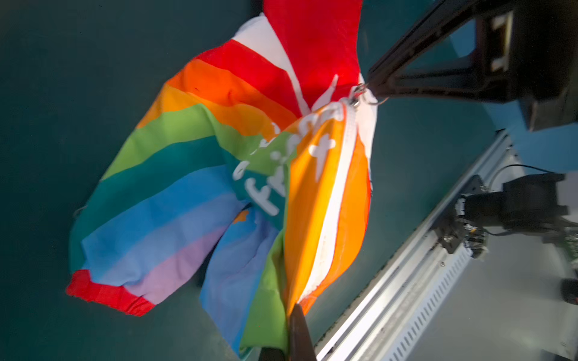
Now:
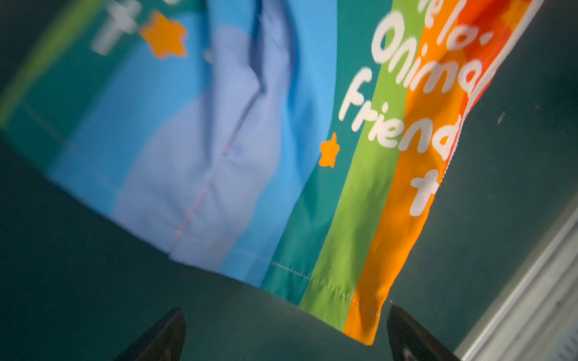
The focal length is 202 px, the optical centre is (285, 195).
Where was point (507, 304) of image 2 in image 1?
[352, 321]
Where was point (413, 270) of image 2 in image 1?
hidden
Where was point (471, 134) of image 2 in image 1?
hidden
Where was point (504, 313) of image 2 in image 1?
[349, 328]
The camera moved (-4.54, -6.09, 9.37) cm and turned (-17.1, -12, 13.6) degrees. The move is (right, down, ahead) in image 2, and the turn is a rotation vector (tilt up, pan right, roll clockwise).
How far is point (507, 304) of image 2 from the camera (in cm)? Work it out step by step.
Same point in image 1: (352, 321)
Lens distortion: small, but non-square pixels can throw off triangulation
Depth by eye ≈ 21.8 cm
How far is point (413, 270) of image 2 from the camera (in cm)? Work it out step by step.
Same point in image 1: hidden, so can't triangulate
Depth by eye ≈ 19.4 cm
